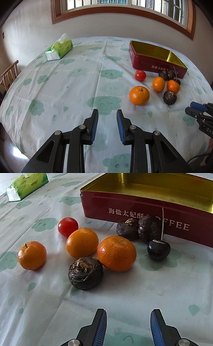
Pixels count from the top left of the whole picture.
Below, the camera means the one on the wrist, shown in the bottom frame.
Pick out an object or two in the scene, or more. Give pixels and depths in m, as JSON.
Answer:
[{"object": "rough dark fruit", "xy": [85, 272], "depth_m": 0.154}, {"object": "red tomato", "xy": [68, 226], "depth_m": 0.223}, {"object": "glossy dark cherry", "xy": [159, 250], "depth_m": 0.169}]

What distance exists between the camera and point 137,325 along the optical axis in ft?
0.433

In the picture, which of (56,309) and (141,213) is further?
(141,213)

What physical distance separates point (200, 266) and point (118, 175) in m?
0.284

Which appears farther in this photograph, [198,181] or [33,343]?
[198,181]

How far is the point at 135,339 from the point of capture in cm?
12.3

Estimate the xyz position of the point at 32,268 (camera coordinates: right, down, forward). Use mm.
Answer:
(-99, 10, 191)

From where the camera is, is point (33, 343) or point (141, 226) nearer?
point (33, 343)

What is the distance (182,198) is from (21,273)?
32.8 cm

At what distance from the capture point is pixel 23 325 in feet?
0.480

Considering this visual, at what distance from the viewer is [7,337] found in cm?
13.7

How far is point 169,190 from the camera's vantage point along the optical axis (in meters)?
0.316

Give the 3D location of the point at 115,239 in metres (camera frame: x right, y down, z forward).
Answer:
(0.010, -0.022, 0.167)

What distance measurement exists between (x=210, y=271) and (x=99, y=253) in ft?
0.438

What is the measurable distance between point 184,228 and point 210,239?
41 mm

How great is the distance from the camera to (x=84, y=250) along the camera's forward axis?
0.185m

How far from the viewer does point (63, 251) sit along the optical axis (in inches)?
8.43

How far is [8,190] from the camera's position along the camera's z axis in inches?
16.88
